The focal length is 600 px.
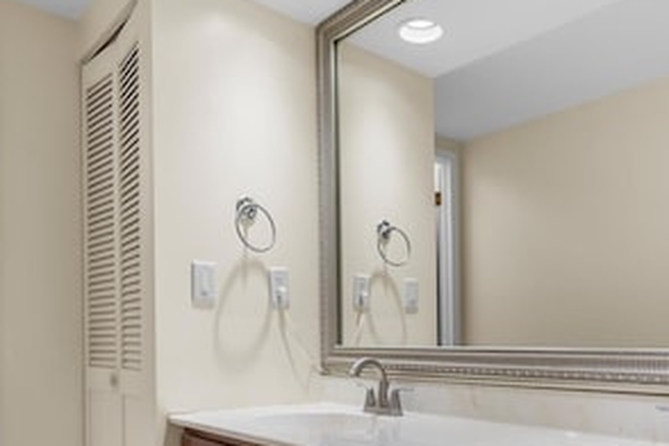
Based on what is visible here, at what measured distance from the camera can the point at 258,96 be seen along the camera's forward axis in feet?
7.16

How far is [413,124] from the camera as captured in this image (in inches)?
79.4

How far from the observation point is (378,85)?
85.3 inches

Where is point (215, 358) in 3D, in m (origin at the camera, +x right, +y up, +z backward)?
(-0.38, -0.45, -1.91)

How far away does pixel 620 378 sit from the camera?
1.29 m

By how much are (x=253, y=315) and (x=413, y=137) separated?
30.9 inches

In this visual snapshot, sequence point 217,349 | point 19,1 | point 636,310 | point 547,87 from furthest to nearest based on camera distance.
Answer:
1. point 19,1
2. point 217,349
3. point 547,87
4. point 636,310

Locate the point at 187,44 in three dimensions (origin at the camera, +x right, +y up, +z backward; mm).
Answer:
(-455, 538, -2050)

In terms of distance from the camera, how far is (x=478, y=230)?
5.73 ft

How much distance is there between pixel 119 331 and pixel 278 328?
21.8 inches

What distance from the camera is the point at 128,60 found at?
2190 mm

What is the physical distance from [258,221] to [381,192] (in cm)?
43

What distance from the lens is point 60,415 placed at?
2.30 metres

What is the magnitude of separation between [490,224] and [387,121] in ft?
1.91

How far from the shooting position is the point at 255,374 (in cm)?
199

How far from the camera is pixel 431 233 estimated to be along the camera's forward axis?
6.19 feet

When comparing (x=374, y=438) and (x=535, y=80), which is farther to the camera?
(x=535, y=80)

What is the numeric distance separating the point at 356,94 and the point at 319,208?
0.41 m

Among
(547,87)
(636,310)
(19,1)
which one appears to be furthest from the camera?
(19,1)

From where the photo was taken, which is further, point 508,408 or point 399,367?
point 399,367

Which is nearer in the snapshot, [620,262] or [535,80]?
[620,262]

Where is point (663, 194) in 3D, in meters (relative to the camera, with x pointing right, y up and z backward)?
(0.73, 0.06, -1.33)

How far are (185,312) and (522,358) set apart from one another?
3.35ft
